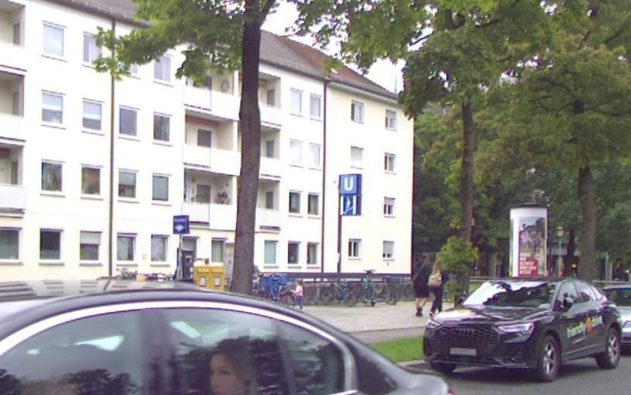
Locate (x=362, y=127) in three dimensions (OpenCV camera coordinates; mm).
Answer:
(2808, -4347, 52824)

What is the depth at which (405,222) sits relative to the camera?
57.0 meters

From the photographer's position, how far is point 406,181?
57158mm

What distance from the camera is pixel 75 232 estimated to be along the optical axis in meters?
33.4

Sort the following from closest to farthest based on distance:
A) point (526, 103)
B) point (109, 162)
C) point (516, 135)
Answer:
1. point (516, 135)
2. point (526, 103)
3. point (109, 162)

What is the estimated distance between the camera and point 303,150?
47663 mm

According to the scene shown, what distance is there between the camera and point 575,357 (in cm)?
1286

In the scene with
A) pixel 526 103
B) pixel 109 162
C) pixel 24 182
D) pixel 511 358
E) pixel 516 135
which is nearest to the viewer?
pixel 511 358

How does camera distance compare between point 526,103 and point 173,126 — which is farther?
point 173,126

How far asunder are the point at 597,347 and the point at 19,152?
25.1 metres

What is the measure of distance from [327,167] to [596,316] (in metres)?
36.1

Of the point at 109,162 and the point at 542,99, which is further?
the point at 109,162

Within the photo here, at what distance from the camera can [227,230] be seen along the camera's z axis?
41.7m

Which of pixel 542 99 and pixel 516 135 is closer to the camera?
pixel 516 135

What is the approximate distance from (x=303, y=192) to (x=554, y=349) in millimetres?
35503

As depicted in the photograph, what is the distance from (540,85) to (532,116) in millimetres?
4261

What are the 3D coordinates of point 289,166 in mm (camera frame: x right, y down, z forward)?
(-1662, -1791, 46314)

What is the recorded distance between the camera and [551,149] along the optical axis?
22.1m

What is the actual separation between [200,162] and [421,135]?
25585mm

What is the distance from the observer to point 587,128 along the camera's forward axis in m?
22.0

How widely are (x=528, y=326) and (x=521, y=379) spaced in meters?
0.76

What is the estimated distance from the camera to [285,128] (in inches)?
1817

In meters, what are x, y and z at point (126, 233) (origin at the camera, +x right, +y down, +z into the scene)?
(-8.96, 1.60, 35.94)
